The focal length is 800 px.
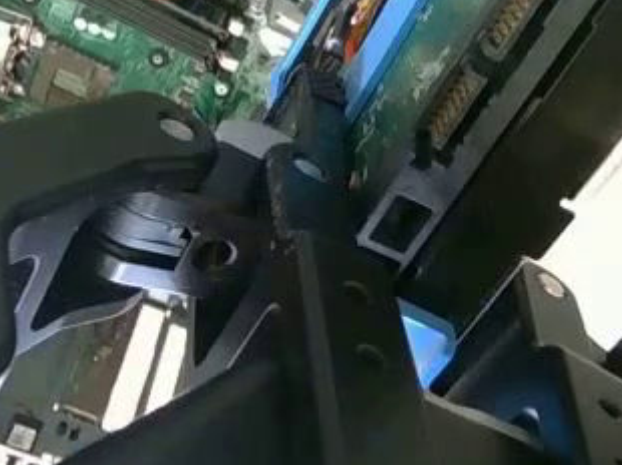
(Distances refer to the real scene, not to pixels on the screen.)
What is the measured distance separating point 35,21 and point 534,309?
39.1 cm

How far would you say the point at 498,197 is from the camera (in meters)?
0.121

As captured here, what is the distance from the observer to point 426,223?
0.125 metres

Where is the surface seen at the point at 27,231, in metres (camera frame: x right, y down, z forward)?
(-0.030, 0.000, 0.086)

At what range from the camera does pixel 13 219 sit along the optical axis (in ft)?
0.268

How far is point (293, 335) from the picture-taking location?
84 mm

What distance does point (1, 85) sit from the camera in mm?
452

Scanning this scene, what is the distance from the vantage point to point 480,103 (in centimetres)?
11.6

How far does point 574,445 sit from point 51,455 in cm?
38.4

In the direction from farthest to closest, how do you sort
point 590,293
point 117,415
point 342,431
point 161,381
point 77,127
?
1. point 590,293
2. point 161,381
3. point 117,415
4. point 77,127
5. point 342,431

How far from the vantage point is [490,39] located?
113 millimetres

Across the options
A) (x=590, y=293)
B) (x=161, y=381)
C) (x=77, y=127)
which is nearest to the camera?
(x=77, y=127)

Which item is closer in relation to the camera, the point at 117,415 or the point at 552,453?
the point at 552,453

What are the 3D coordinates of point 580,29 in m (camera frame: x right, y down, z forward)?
(0.037, -0.028, 0.107)

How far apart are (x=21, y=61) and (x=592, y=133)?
398 mm

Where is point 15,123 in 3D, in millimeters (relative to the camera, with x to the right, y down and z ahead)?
(-35, -13, 94)

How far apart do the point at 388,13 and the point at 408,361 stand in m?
0.088

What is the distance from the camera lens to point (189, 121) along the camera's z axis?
0.112 meters

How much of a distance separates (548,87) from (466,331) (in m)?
0.042

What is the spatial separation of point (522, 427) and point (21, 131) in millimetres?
72

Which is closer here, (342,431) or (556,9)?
(342,431)

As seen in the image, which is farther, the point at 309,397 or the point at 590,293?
the point at 590,293

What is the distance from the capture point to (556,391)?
9.4cm
